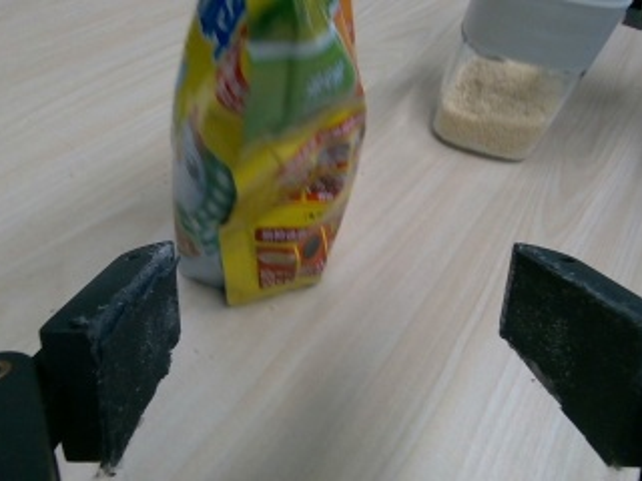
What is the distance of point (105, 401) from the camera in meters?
0.064

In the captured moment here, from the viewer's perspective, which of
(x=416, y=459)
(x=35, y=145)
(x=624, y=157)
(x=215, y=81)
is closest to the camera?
(x=215, y=81)

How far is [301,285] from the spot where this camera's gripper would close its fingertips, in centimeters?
9.3

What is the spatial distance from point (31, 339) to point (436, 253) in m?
0.196

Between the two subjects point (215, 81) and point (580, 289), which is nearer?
point (580, 289)

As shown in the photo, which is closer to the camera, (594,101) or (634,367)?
(634,367)

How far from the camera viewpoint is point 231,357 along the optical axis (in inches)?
7.21

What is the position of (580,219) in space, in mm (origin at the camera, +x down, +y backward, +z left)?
(-13, -268, -156)

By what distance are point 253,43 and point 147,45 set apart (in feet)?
0.873

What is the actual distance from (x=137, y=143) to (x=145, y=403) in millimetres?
217

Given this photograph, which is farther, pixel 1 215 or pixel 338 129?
pixel 1 215

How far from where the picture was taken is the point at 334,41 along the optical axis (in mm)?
122

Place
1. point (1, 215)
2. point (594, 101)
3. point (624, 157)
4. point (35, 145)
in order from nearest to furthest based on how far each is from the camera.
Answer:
1. point (1, 215)
2. point (35, 145)
3. point (624, 157)
4. point (594, 101)

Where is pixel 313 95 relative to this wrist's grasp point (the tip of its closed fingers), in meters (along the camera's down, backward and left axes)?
(-0.050, -0.016, 0.008)

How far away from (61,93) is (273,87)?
23.2 centimetres

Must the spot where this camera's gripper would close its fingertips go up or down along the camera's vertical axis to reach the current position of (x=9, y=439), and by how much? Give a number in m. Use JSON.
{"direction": "down", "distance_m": 0.016}

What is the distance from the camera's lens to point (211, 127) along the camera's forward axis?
0.434ft

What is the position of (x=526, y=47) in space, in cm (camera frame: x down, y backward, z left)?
(-10.3, -23.4, -10.9)

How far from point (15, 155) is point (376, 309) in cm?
22.0

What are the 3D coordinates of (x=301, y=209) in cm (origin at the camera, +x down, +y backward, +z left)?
(-1.2, -16.3, 0.7)

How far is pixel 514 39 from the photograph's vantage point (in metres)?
0.234

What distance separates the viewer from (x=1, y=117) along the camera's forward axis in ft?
0.850

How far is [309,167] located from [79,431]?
105 millimetres

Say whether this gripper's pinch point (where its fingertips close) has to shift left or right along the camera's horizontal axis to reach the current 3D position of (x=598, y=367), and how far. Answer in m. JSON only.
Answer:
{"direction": "right", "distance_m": 0.040}

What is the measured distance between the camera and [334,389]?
181 mm

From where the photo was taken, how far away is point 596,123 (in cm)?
34.0

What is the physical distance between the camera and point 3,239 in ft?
0.668
